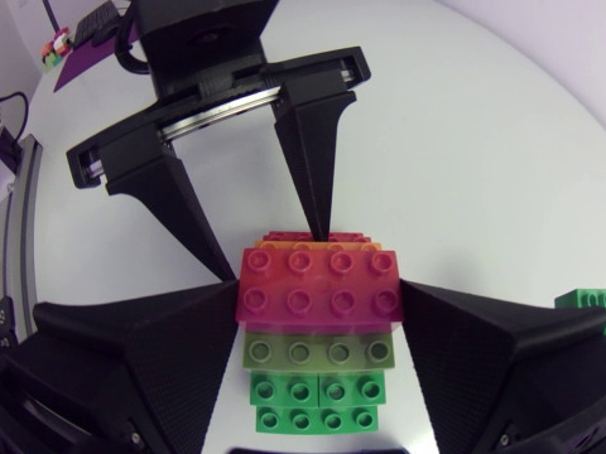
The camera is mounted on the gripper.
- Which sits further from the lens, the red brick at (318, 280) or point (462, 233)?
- Point (462, 233) is more distant.
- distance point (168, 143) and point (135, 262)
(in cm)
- Estimated: 14.2 cm.
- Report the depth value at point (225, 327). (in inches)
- About 3.9 in from the camera.
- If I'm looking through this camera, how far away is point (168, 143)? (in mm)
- It's roughly 127 mm from the lens.
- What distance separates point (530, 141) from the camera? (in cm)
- Somewhere near 26.4 cm.
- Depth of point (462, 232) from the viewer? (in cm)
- The camera is 21.7 cm from point (462, 232).
